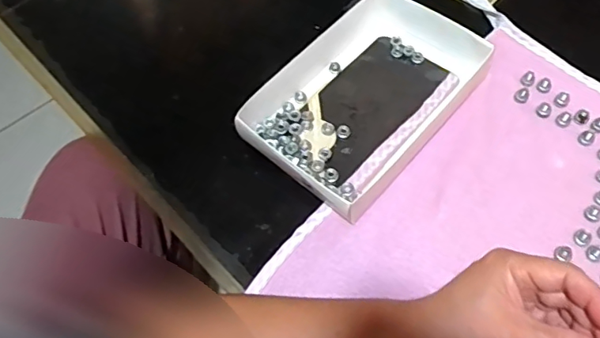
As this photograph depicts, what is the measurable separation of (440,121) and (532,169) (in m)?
0.09

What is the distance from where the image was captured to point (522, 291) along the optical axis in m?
0.32

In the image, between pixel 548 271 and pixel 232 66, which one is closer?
pixel 548 271

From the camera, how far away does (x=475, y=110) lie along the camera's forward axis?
465 millimetres

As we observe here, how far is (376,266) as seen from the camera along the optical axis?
408mm

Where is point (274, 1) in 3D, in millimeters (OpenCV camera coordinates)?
(-28, -190, 573)

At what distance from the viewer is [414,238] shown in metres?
0.41

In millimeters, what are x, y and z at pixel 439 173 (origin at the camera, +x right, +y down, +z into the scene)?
(121, 4, 437)

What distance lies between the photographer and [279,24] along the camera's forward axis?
55.6cm

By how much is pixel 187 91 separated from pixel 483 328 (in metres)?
0.34

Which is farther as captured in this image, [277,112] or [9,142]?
[9,142]

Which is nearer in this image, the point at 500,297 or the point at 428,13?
the point at 500,297

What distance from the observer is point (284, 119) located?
18.80 inches

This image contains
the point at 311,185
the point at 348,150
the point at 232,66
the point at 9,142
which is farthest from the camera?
the point at 9,142

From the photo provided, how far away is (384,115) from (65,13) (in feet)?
1.20

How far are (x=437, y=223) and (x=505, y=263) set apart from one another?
107 millimetres

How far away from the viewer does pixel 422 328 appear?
31.4 centimetres

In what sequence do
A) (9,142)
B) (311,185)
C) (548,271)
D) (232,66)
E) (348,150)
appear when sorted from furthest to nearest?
(9,142) > (232,66) > (348,150) > (311,185) > (548,271)

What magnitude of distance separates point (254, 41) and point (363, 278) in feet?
0.92

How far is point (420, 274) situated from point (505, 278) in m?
0.10

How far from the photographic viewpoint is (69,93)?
20.46 inches

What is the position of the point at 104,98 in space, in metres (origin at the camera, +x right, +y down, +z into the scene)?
(-0.188, -0.069, 0.503)

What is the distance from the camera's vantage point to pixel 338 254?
41.5 centimetres
